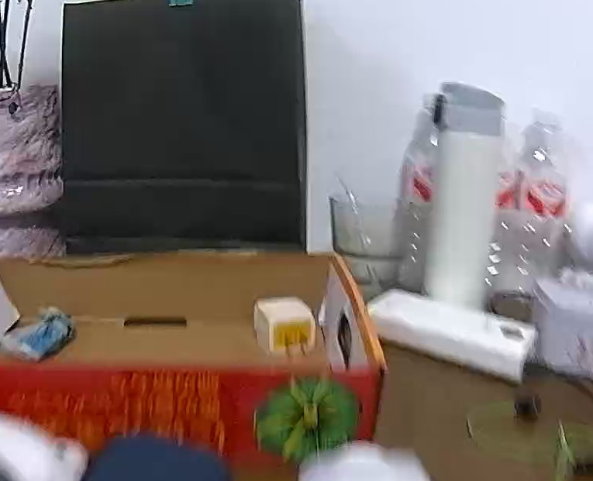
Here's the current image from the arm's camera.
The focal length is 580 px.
**Which one is less deep in the scene, point (408, 60) or point (110, 376)? Reply in plain English.**
Point (110, 376) is the nearer one.

**How far apart, point to point, are point (581, 200) and point (408, 60)? Reply in plain English.**
25.6 centimeters

**Looking at this photo, what's the depth of point (581, 200)? Reply in plain English.**
The depth is 63.2 centimeters.

